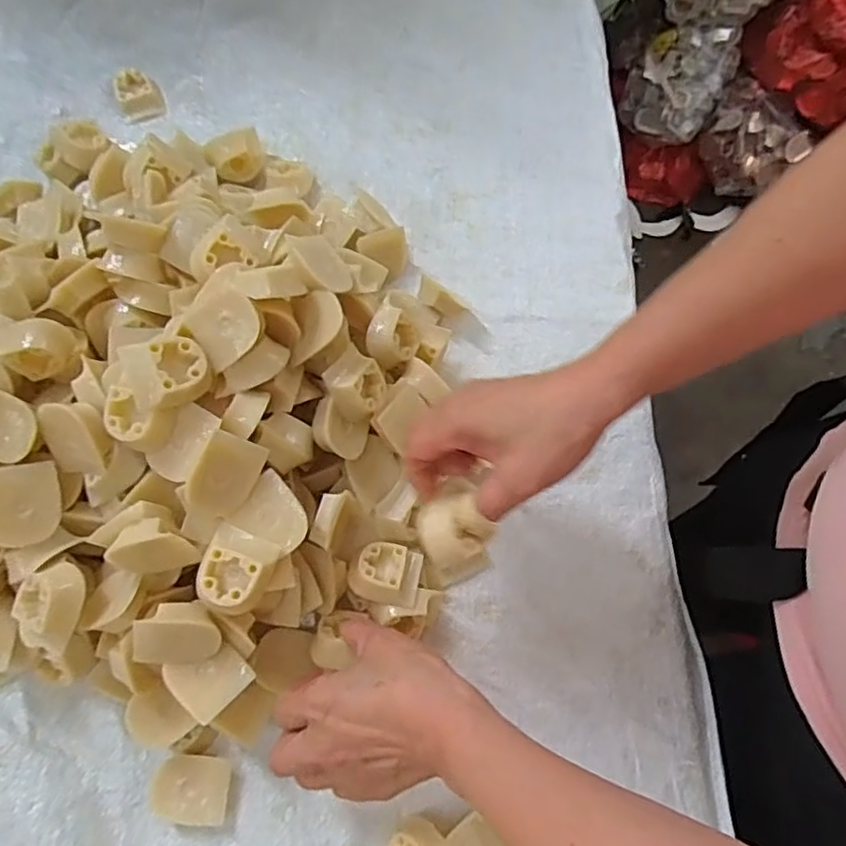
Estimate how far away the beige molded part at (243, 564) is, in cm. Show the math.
Edges: (252, 535), (216, 610)
Real size ≈ 4.7 cm
Size in pixels = √((252 - 216)² + (610 - 535)²) = 83 px
Focal length ≈ 640 px
Depth = focal length · real size / size in pixels = 640 · 4.7 / 83 = 36.2 cm
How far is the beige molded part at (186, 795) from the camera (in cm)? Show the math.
Edges: (150, 790), (229, 790)
Real size ≈ 5.0 cm
Size in pixels = 229 - 150 = 79 px
Depth = focal length · real size / size in pixels = 640 · 5.0 / 79 = 40.5 cm
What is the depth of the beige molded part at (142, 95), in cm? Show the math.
Edges: (134, 68), (134, 122)
Real size ≈ 4.7 cm
Size in pixels = 122 - 68 = 54 px
Depth = focal length · real size / size in pixels = 640 · 4.7 / 54 = 55.7 cm
